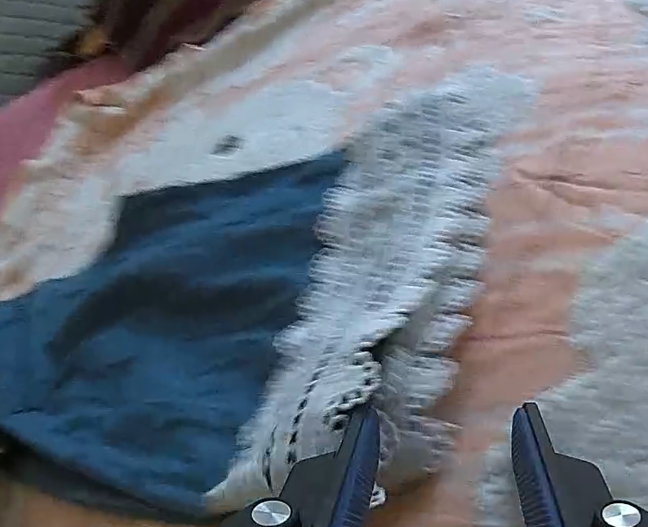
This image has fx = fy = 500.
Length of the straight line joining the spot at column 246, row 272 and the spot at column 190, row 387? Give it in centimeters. 5.9 cm
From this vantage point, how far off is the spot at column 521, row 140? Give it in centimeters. 21.9 cm
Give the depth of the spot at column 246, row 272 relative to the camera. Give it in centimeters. 23.6 cm
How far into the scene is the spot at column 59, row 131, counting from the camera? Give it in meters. 0.779 m
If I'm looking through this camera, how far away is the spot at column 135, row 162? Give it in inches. 24.0 in
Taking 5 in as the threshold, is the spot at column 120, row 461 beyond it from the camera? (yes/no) Yes
